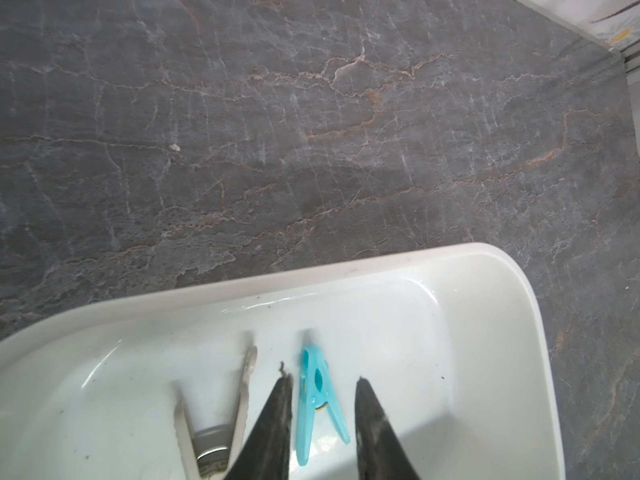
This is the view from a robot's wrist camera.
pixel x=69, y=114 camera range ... 12.6 centimeters
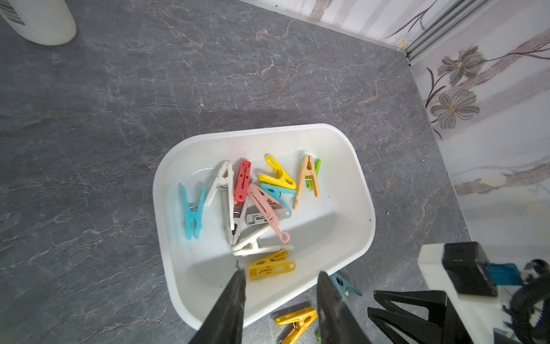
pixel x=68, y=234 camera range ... 17.4 centimeters
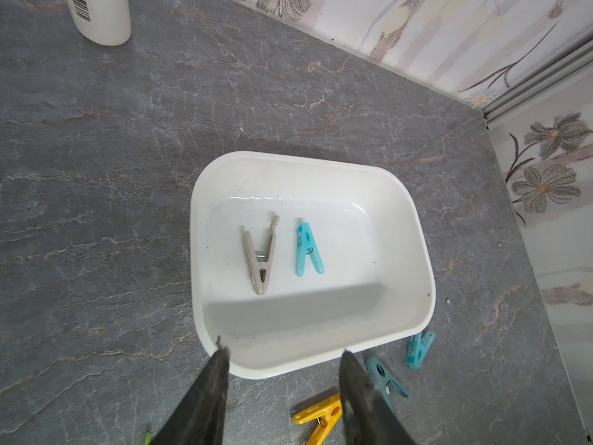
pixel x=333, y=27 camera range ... 43.3 centimeters
